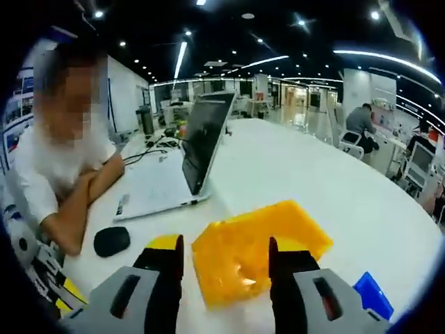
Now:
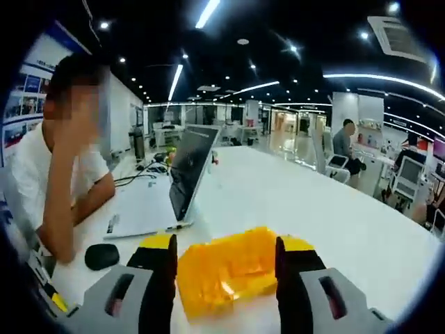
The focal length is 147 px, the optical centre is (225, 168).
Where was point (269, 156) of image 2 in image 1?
[283, 129]
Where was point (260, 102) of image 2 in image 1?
[269, 76]
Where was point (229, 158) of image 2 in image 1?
[242, 130]
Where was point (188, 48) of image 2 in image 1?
[191, 25]
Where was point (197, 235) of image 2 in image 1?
[214, 210]
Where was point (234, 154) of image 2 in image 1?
[247, 125]
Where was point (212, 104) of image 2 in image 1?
[220, 79]
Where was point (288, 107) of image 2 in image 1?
[298, 81]
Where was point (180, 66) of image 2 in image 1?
[184, 43]
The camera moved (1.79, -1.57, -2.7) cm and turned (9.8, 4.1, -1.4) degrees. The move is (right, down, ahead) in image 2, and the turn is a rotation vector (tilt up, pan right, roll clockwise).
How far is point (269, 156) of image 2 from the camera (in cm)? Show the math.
In image 1: (283, 129)
Lens distortion: too large to triangulate
Estimated depth ≈ 107.7 cm
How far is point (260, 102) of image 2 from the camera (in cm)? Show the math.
In image 1: (269, 76)
Lens distortion: too large to triangulate
Estimated depth ≈ 478.3 cm
